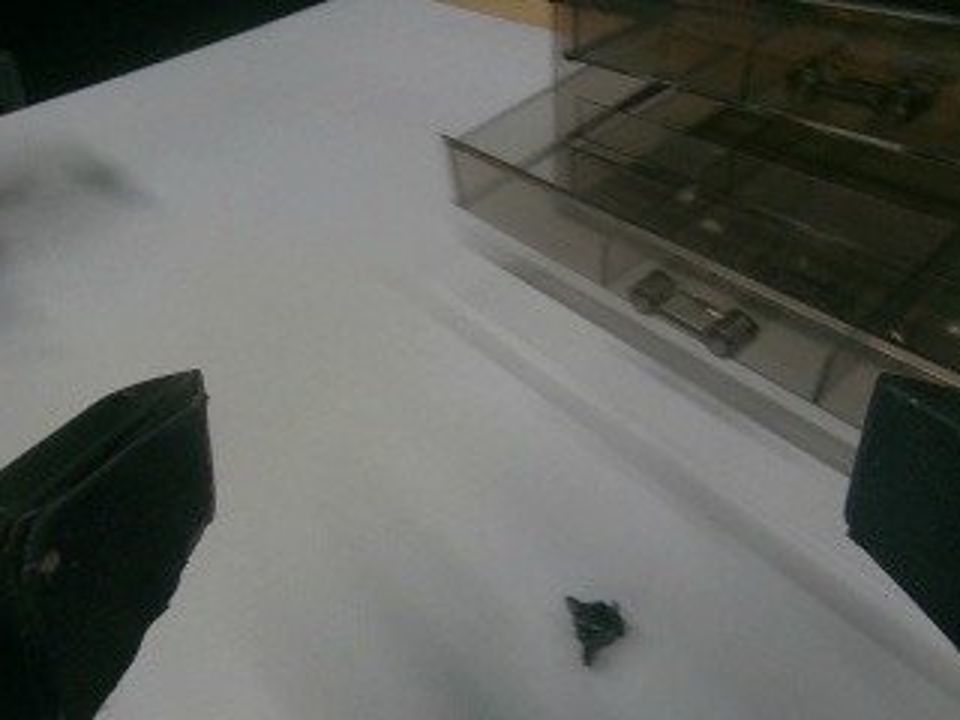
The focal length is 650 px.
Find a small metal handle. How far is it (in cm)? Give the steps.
Location: (724, 328)
Edges: (641, 283), (748, 344)
Size in pixels = sqrt((748 - 641)^2 + (344 - 283)^2) = 123 px
Real size: about 3.3 cm
Depth = focal length * real size / size in pixels = 650 * 3.3 / 123 = 17.4 cm
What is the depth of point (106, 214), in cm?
35.6
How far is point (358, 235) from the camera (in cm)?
31.2
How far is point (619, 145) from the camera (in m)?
0.261
